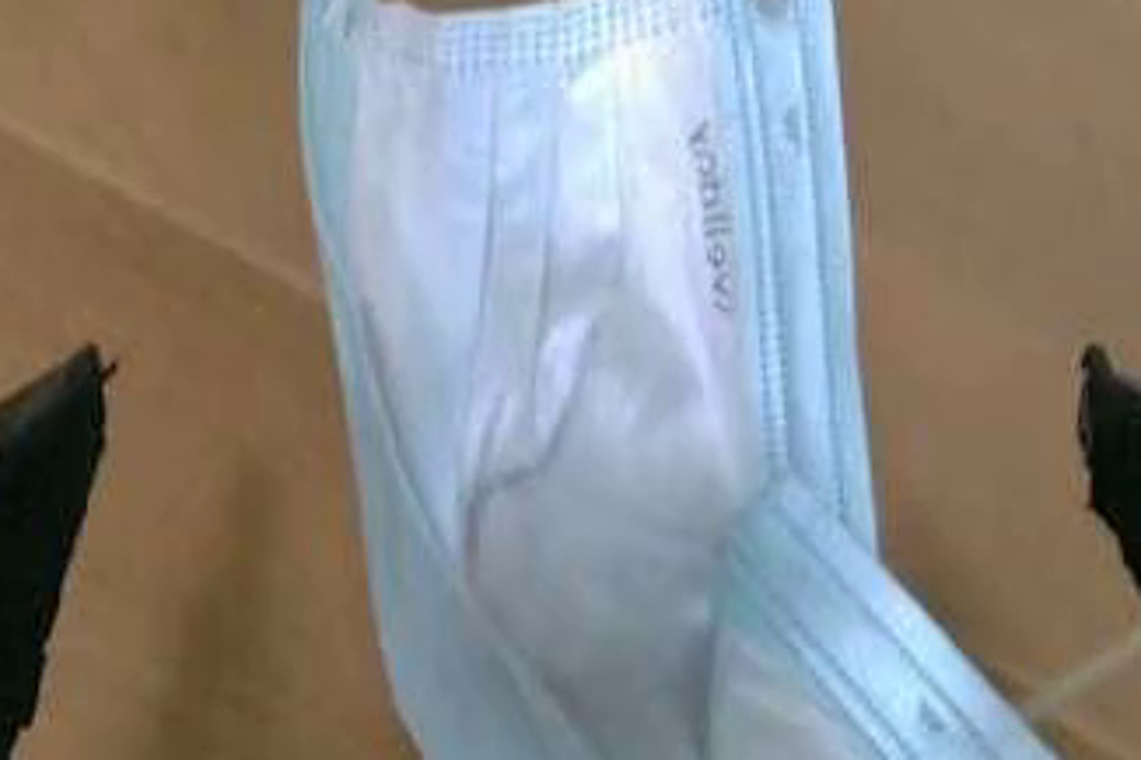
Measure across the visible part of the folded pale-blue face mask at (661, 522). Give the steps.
Physical span ~ 8.5 cm
Edges: (374, 612), (868, 458)
Span in the image = sqrt((868 - 374)**2 + (612 - 458)**2) = 517 px
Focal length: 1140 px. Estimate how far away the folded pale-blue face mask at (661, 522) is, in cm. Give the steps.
Distance = focal length * physical span / span in the image = 1140 * 8.5 / 517 = 18.7 cm
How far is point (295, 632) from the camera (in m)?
0.185
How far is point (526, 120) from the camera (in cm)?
19.8
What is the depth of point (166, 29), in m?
0.225
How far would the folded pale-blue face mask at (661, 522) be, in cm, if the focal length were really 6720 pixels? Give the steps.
Distance = focal length * physical span / span in the image = 6720 * 8.5 / 517 = 110.5 cm
